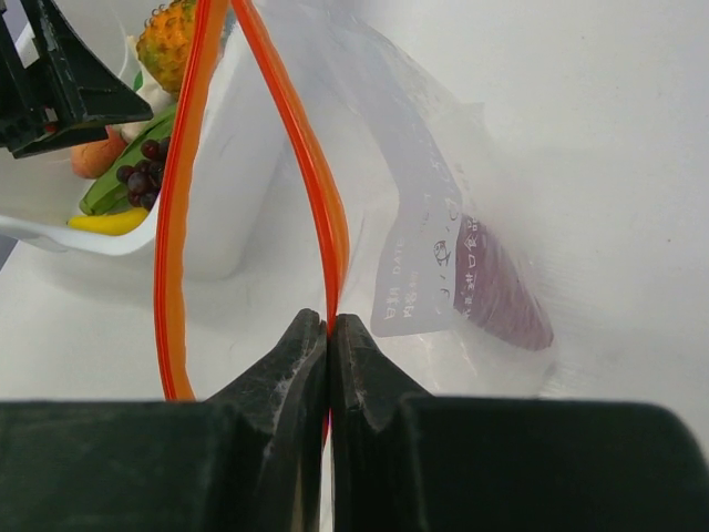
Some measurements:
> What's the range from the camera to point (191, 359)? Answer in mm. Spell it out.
Four hundred fifty-eight millimetres.
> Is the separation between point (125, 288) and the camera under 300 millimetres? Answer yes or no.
No.
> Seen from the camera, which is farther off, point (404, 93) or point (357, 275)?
Point (404, 93).
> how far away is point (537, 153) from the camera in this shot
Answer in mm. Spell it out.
Four hundred nineteen millimetres.
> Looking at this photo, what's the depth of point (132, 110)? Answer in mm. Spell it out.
Three hundred eighty-two millimetres.
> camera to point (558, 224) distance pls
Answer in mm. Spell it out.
Three hundred ninety-one millimetres.
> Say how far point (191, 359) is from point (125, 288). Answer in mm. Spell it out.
One hundred thirty millimetres.
